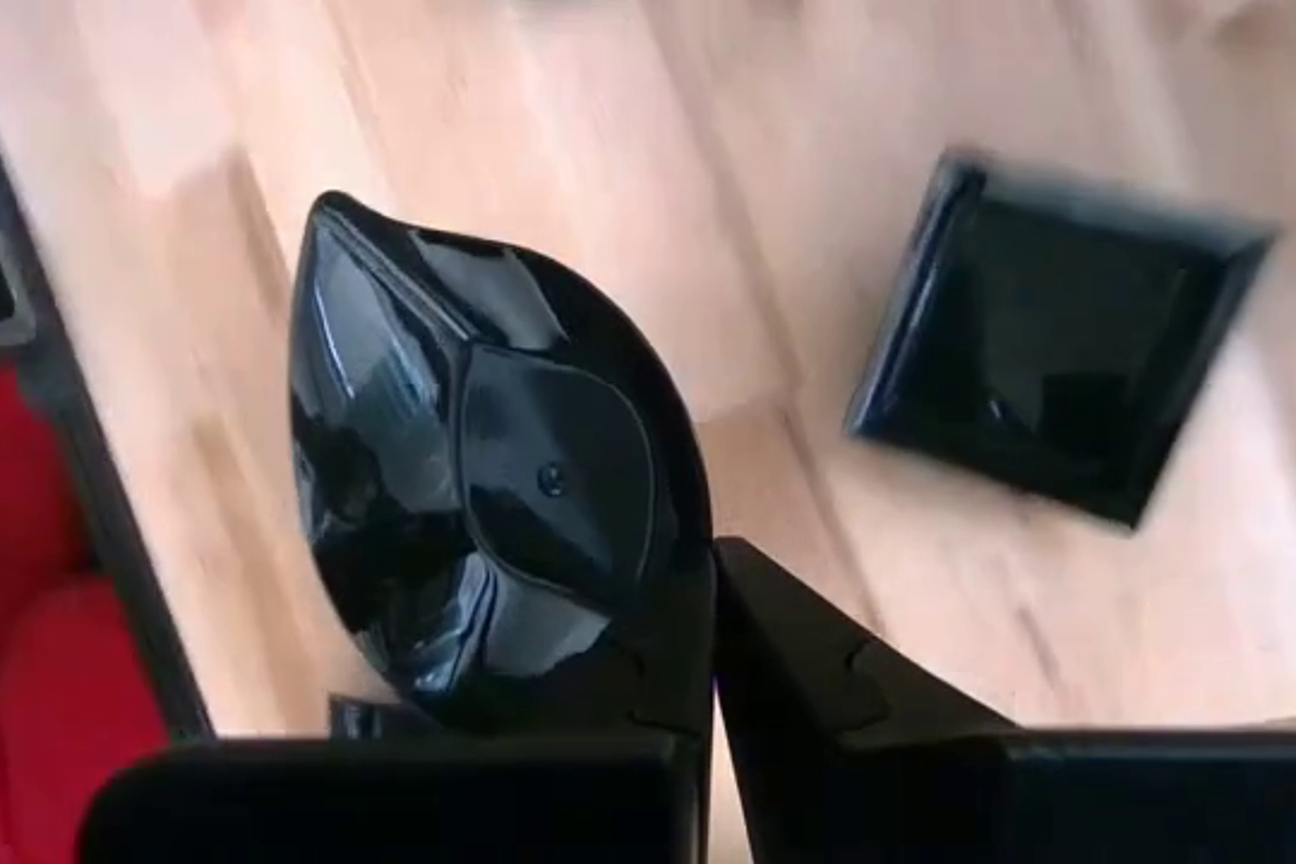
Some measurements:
Query: What's the actual width across the square plate near (1071, 284)?
Result: approx. 0.062 m
Query: At what distance from the camera does the square plate near (1071, 284) appear?
Result: approx. 0.160 m
